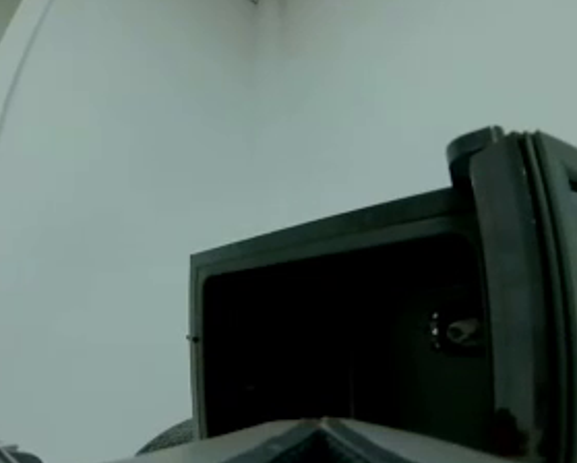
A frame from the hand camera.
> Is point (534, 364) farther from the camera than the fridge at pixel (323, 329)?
No
